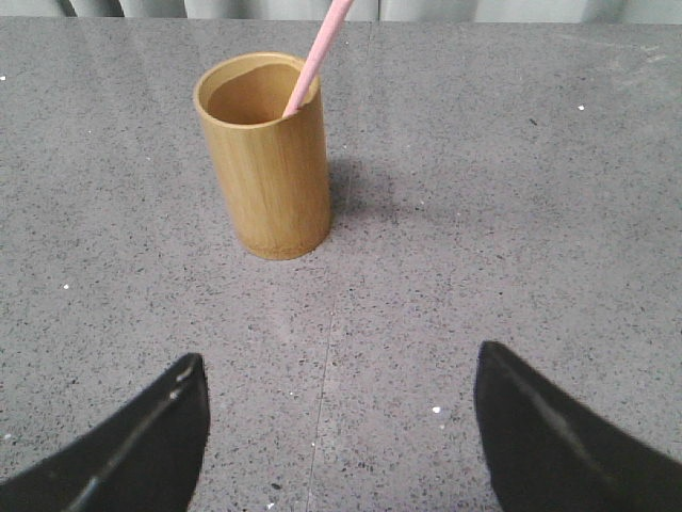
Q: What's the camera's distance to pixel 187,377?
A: around 98 mm
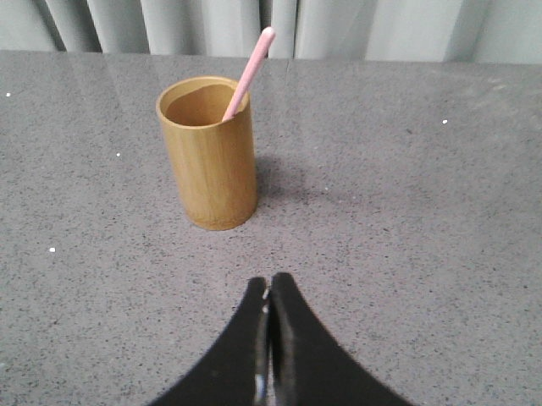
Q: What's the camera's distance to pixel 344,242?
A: around 408 mm
